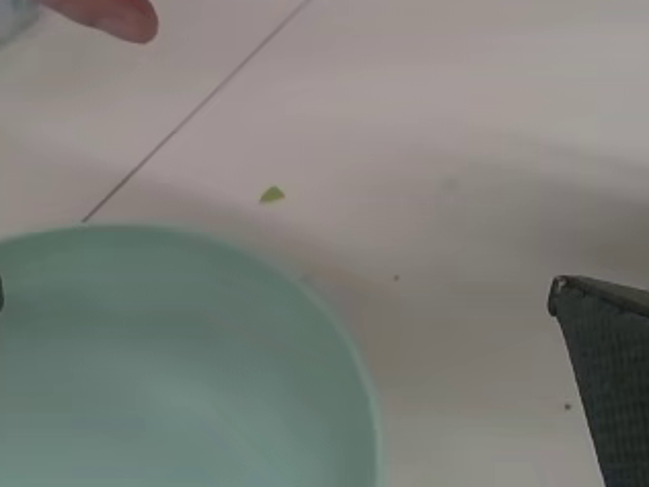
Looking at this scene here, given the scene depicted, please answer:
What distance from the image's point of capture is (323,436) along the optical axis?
25.3 centimetres

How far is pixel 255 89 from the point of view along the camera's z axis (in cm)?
42.6

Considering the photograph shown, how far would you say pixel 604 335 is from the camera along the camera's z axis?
9.6 centimetres

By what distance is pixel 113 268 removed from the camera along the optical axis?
310 millimetres

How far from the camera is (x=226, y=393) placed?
270 millimetres

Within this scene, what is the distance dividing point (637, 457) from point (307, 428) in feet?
0.57

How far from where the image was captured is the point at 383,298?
12.02 inches

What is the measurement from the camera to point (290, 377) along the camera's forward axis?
0.27m

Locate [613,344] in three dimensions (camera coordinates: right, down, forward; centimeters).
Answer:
(3.1, 1.1, 9.4)

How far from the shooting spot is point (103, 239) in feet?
1.03

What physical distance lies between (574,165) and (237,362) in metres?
0.18

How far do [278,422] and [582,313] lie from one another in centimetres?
17.0

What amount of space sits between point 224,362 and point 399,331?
62mm

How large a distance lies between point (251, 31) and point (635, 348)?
0.41 m

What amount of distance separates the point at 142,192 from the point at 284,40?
5.78 inches

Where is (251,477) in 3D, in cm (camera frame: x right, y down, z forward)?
(-2.2, 7.1, 24.6)

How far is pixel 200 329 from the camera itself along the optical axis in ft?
0.95

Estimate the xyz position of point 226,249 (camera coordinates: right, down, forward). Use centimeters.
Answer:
(-3.6, 0.2, 30.2)
